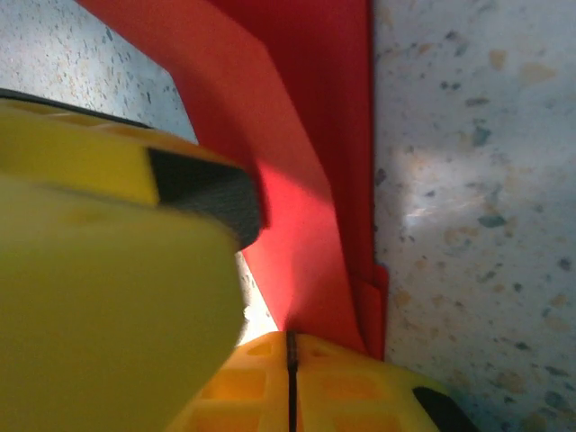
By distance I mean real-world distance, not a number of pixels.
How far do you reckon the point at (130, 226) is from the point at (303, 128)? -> Best guess: 3.9 cm.
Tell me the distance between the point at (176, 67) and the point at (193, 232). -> My estimate is 6.2 cm.
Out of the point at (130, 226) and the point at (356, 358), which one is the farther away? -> The point at (356, 358) is further.
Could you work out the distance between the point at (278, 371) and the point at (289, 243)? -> About 2.6 cm, straight-line.
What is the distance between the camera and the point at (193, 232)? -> Estimated at 3.6 cm.
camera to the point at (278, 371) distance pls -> Looks like 6.8 cm.
